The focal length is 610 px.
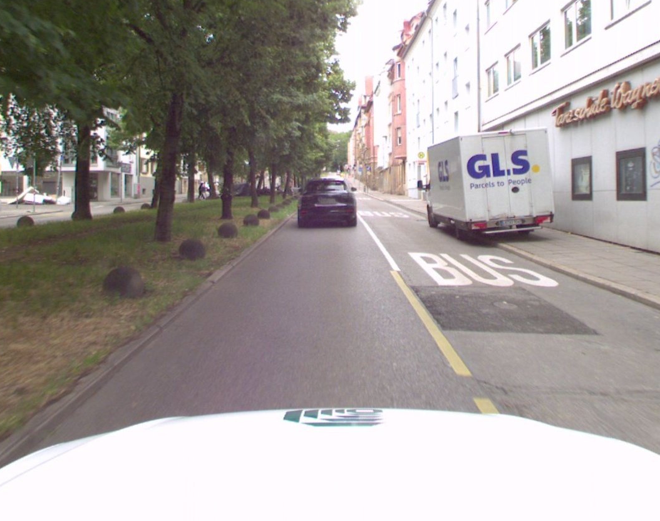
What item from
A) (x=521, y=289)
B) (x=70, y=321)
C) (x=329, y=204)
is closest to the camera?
(x=70, y=321)

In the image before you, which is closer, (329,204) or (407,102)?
(329,204)

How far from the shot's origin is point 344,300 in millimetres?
8002

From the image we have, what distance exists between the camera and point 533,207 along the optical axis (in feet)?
49.1

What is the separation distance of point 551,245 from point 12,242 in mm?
11775

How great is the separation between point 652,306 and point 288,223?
16.0 metres

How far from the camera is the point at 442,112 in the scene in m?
36.3

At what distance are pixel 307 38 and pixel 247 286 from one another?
4929 millimetres

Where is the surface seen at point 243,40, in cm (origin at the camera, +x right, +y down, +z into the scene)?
(-163, -410, 1098)

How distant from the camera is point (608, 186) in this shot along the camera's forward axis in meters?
14.1

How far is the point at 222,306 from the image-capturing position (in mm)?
7603

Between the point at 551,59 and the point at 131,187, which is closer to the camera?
the point at 551,59

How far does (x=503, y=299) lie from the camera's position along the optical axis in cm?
827

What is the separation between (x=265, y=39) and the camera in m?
10.6

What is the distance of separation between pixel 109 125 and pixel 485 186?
1072 centimetres

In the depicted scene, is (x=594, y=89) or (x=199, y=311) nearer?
(x=199, y=311)

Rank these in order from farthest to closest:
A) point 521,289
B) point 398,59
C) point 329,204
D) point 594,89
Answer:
1. point 398,59
2. point 329,204
3. point 594,89
4. point 521,289

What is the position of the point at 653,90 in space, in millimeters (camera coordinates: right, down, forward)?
(6338, -3312, 11622)

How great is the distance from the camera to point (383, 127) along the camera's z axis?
226 feet

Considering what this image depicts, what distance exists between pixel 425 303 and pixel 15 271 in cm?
540

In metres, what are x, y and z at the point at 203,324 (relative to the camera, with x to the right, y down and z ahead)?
(-1.41, 0.68, 6.94)

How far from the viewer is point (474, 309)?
25.0 ft

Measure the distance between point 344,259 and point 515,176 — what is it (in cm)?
538
